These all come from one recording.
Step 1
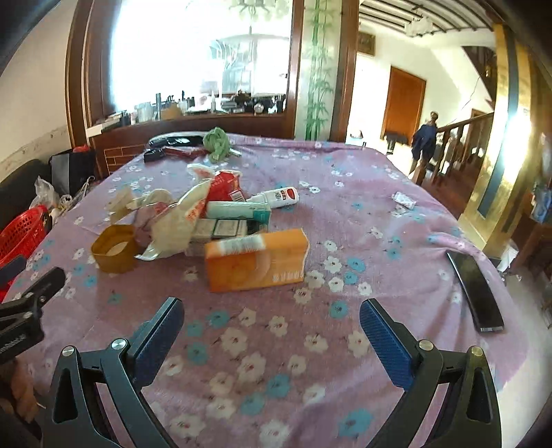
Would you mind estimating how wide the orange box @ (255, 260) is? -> 6 centimeters
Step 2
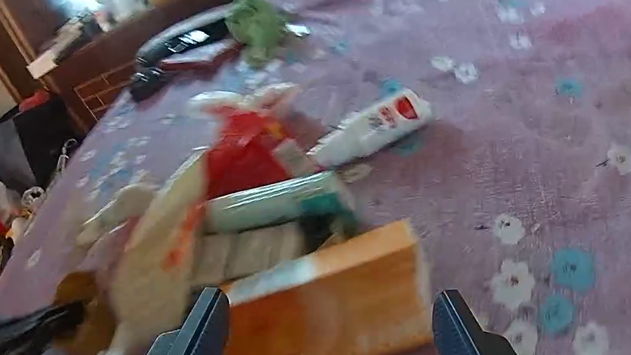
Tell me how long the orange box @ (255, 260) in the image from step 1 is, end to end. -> 11 centimeters
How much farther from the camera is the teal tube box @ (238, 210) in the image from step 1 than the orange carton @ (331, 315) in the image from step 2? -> 8 centimeters
